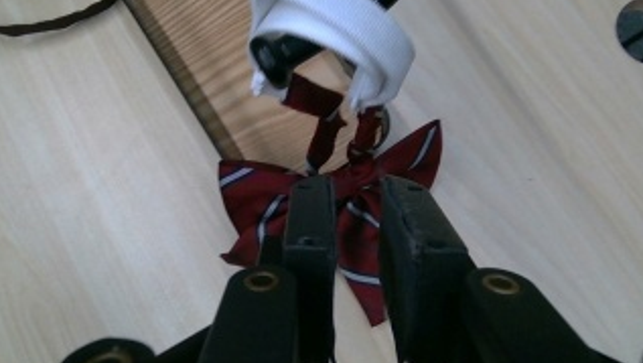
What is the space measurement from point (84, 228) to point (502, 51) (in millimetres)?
304

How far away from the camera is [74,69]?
30.3cm

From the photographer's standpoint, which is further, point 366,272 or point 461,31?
point 461,31

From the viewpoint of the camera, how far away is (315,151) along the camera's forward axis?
0.233m

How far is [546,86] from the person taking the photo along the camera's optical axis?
0.295 m

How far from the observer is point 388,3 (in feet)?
0.340

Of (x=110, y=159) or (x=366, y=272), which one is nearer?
(x=366, y=272)

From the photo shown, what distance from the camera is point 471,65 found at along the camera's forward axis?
11.73 inches

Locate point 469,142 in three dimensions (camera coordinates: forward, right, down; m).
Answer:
(0.292, 0.097, -0.025)

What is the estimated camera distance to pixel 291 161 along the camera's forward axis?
0.285 meters

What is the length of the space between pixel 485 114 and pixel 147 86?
0.755ft

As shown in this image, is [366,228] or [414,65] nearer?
[366,228]

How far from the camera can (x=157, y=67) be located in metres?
0.302

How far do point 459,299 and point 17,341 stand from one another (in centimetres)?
31.2

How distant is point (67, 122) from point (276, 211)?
0.167 meters

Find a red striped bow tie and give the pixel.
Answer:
(252, 201)

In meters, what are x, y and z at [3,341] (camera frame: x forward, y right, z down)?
(0.280, -0.206, 0.104)

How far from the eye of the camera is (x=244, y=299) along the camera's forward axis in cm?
6.6
